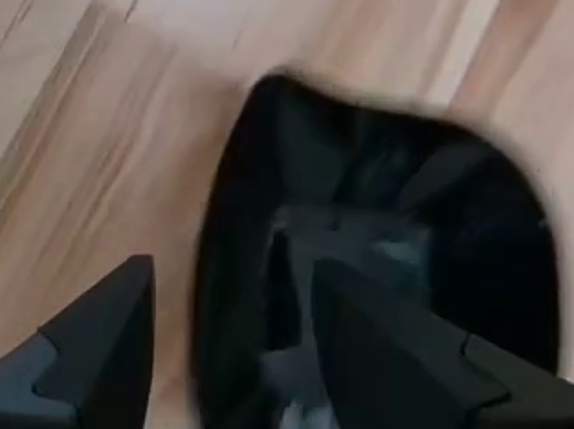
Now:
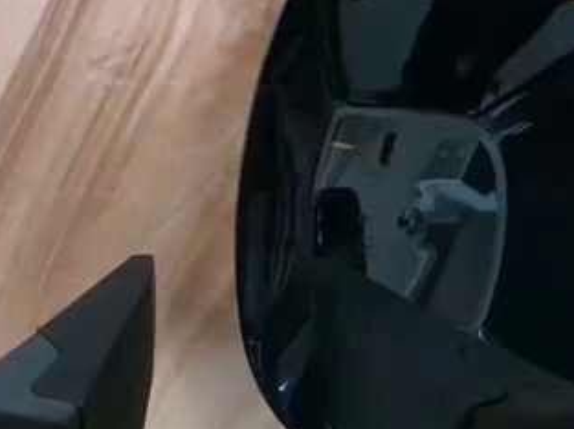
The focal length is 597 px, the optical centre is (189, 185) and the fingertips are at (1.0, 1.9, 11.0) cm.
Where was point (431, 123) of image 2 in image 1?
[358, 220]
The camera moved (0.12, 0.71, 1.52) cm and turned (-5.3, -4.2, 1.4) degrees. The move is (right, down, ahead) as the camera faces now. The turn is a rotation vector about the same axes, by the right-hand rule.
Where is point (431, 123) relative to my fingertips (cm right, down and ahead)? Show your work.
Same point in image 1: (358, 220)
Lens distortion: small
Without the rotation = (358, 220) rotated by (5.3, 4.2, -1.4) degrees = (406, 160)
Shift in y = 160 - 123 = 37 px
Pixels from centre = 160 - 185 = -25 px
Depth = (focal length · move down - pixels from centre · move ahead) / shift = (597 · 0.71 - (-25) · 1.52) / 37 = (423.87 - (-38)) / 37 = 461.87 / 37 = 12.5 cm
Right of the camera = (x - centre x) · depth / focal length = (431 - 189) · 12.5 / 597 = 5.1 cm
Down from the camera = (y - centre y) · depth / focal length = (123 - 185) · 12.5 / 597 = -1.3 cm
From the fingertips = (right, down, depth) - fingertips = (5.1, -1.3, 12.5) - (1.0, 1.9, 11.0) = (4.1, -3.2, 1.5) cm
Is that point where the fingertips would close? no
